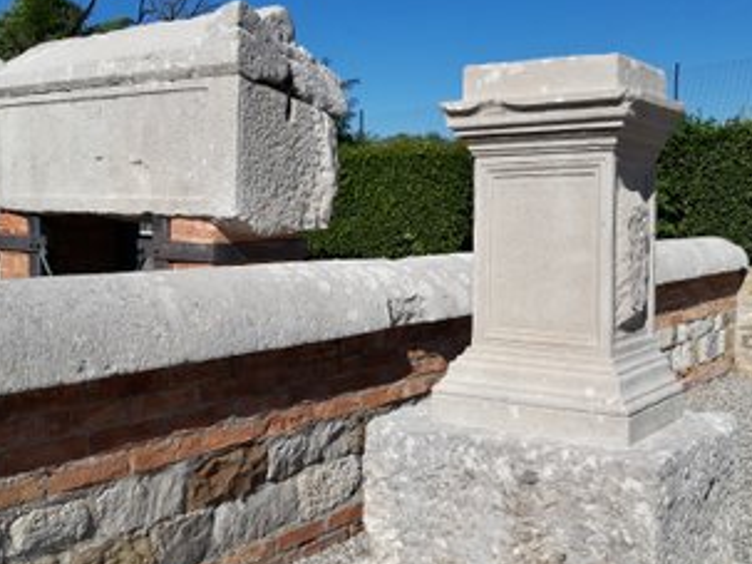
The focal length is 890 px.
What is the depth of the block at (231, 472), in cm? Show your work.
Edge pixels: (185, 489), (268, 462)
Real size ≈ 32.0 cm
Size in pixels = √((268 − 185)² + (489 − 462)²) = 87 px
Distance from the camera = focal length × real size ÷ size in pixels = 890 × 32.0 ÷ 87 = 327.4 cm
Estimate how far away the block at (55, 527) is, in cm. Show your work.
Edge pixels: (9, 537), (91, 519)
Real size ≈ 25.5 cm
Size in pixels = √((91 − 9)² + (537 − 519)²) = 84 px
Distance from the camera = focal length × real size ÷ size in pixels = 890 × 25.5 ÷ 84 = 270.2 cm
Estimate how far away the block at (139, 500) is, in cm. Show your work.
Edge pixels: (94, 515), (182, 489)
Real size ≈ 30.8 cm
Size in pixels = √((182 − 94)² + (515 − 489)²) = 92 px
Distance from the camera = focal length × real size ÷ size in pixels = 890 × 30.8 ÷ 92 = 298.0 cm
